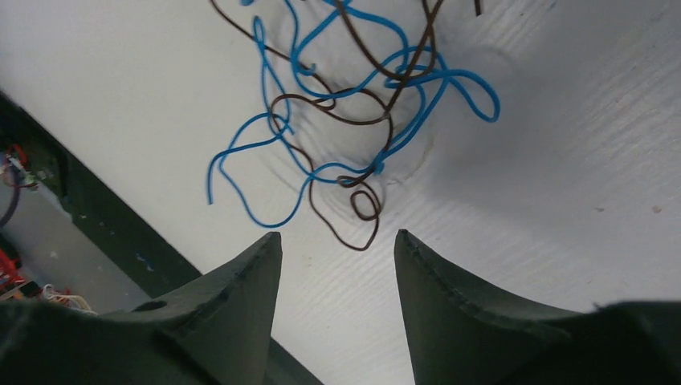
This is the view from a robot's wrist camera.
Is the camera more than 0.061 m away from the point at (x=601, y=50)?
yep

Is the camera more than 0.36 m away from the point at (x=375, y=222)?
nope

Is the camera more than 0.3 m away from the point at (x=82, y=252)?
yep

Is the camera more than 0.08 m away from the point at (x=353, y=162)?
yep

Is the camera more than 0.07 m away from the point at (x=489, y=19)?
yep

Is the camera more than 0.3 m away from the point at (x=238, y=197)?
nope

